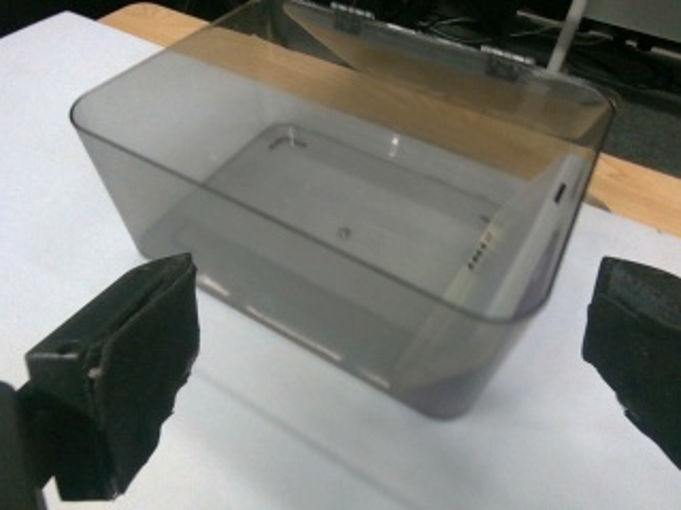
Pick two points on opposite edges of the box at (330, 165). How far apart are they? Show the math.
Physical span ≈ 19.5 cm
Endpoints: (248, 313), (405, 31)
Span in pixels = sqrt((405 - 248)^2 + (313 - 31)^2) = 323 px
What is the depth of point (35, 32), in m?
0.46
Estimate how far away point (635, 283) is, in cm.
7.9
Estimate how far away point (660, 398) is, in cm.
7.3
